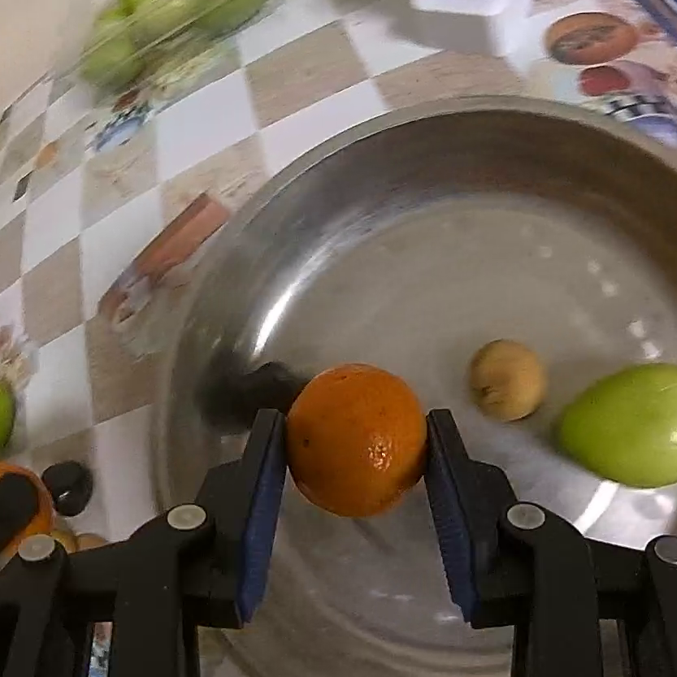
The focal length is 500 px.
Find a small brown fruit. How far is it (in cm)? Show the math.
Location: (506, 378)
Edge pixels: (508, 340), (508, 423)
Apparent span = 423 - 340 = 83 px
True span ≈ 2.6 cm
Depth = focal length * true span / apparent span = 500 * 2.6 / 83 = 15.7 cm
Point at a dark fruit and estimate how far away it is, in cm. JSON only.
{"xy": [262, 384], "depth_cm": 17.8}
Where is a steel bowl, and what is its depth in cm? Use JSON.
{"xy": [514, 128], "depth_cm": 17.1}
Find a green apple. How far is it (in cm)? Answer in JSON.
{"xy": [642, 425], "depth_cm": 11.8}
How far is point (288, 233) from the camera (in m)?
0.20
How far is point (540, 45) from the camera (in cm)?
20.9
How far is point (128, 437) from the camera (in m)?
0.22
